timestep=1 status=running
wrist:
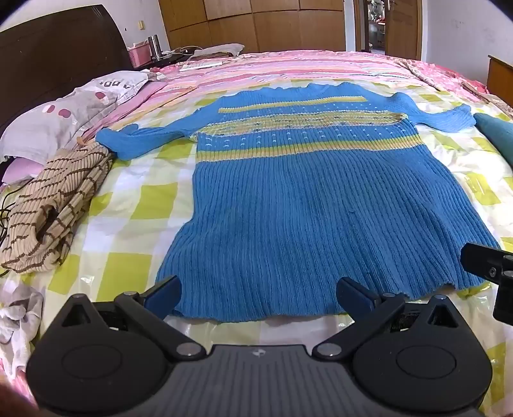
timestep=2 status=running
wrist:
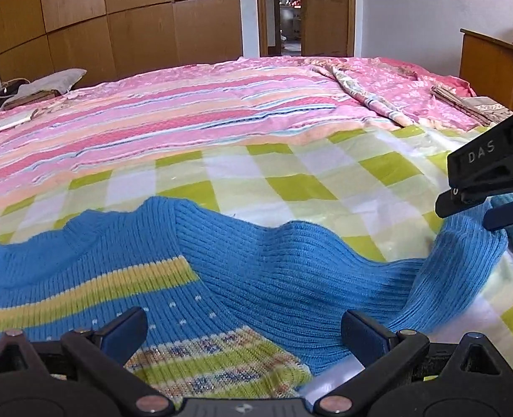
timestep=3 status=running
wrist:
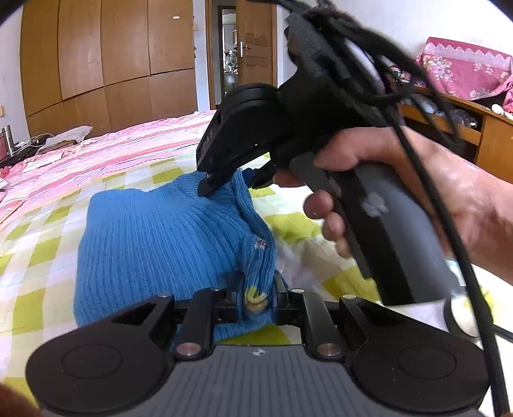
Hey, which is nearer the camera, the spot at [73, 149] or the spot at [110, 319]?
The spot at [110, 319].

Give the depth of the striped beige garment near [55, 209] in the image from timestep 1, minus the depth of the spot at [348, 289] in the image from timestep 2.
0.054 meters.

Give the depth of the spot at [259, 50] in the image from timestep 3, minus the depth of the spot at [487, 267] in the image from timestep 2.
2.058 meters.

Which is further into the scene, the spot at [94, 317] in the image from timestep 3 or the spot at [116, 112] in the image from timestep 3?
The spot at [116, 112] in the image from timestep 3.

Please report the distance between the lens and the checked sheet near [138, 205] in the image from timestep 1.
0.275 meters.

